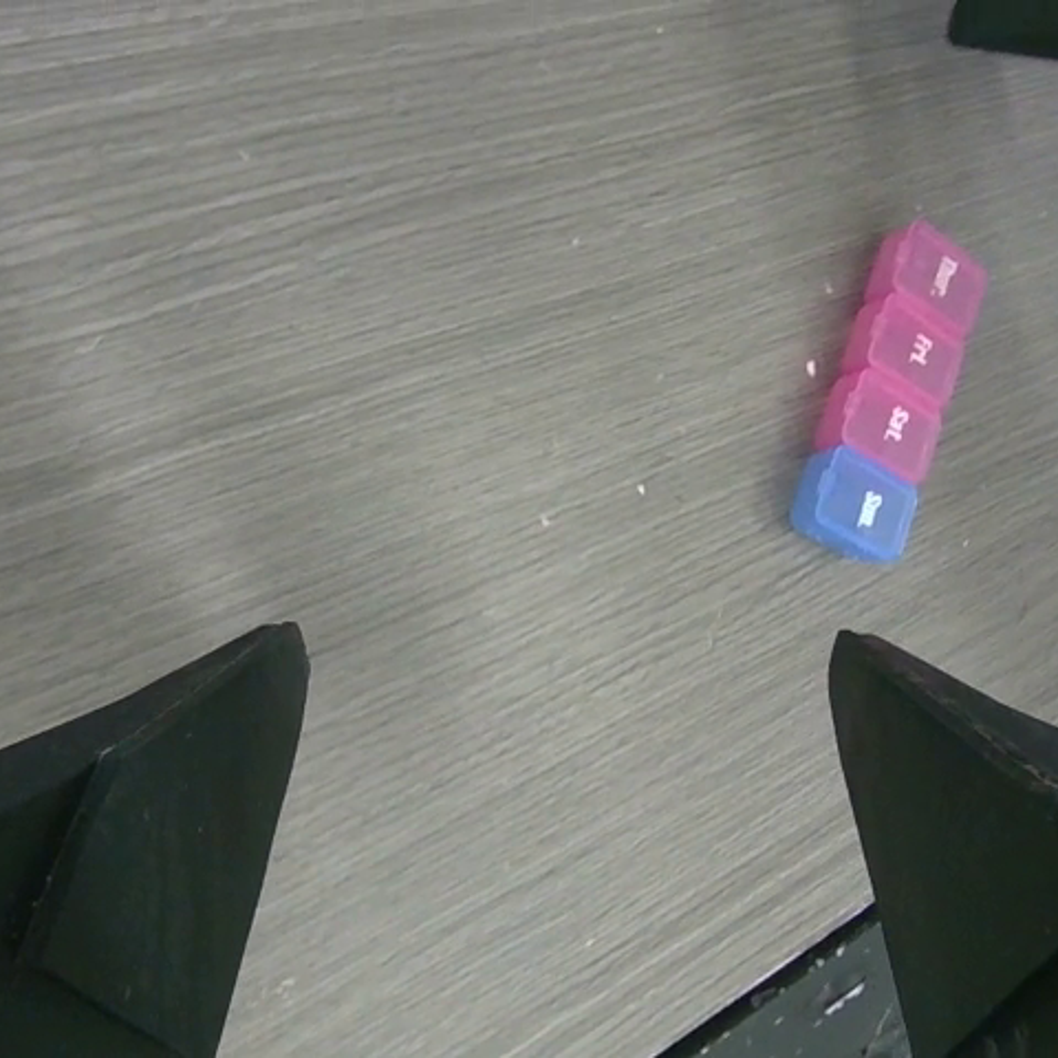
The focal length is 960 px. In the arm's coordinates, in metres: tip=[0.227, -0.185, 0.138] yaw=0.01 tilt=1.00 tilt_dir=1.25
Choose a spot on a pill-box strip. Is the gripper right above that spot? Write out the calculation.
Pill-box strip: pixel (887, 386)
Spot straight below the gripper: (364, 618)
Error right in the image ≈ 0.169 m
Error up in the image ≈ 0.075 m
Image right, in the arm's axes = (cos(yaw), sin(yaw)) = (cos(0.01), sin(0.01)) = (1.000, 0.010)
Image up, in the arm's axes = (-sin(yaw), cos(yaw)) = (-0.010, 1.000)
Move = error right * image right + error up * image up = 0.169 * (1.000, 0.010) + 0.075 * (-0.010, 1.000) = (0.168, 0.077) m
New position = tip + move = (0.227, -0.185) + (0.168, 0.077) = (0.395, -0.108) m
Length of the move = sqrt(0.168^2 + 0.077^2) = 0.185 m
Lined up (within 0.02 m)? 0.185 >= 0.02, so no
